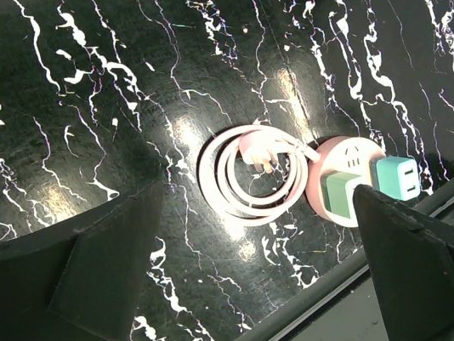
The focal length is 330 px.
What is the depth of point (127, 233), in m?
0.110
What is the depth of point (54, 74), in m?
0.273
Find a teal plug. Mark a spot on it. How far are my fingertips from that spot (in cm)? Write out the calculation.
Where the fingertips would meet: at (258, 192), depth ≈ 14.9 cm
Teal plug: at (396, 173), depth ≈ 33.4 cm
Forward = object depth - fingertip depth = 33.4 - 14.9 = 18.5 cm
Right of the fingertips ≈ 13.7 cm
Down from the fingertips ≈ 0.5 cm
Distance = √(forward² + right² + down²) = √(18.5² + 13.7² + 0.5²) = 23.0 cm
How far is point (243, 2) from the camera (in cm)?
33.4
